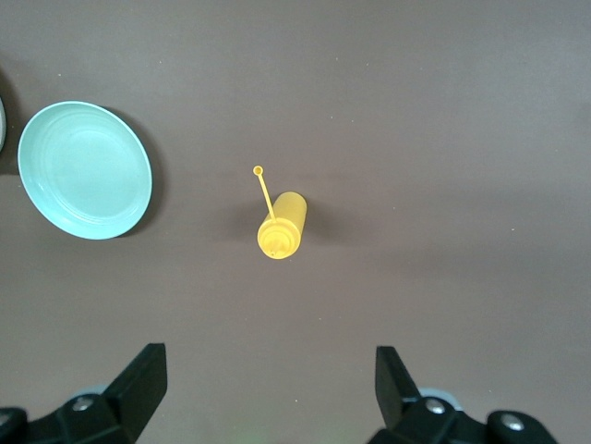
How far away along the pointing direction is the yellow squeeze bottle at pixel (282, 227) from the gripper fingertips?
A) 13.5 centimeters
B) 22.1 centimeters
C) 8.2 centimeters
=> B
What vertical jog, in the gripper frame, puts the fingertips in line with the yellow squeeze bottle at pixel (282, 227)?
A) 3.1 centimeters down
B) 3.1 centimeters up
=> B
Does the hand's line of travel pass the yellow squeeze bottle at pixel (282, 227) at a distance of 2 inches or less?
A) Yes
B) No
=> A
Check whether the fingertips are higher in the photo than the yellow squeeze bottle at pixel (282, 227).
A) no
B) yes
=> A
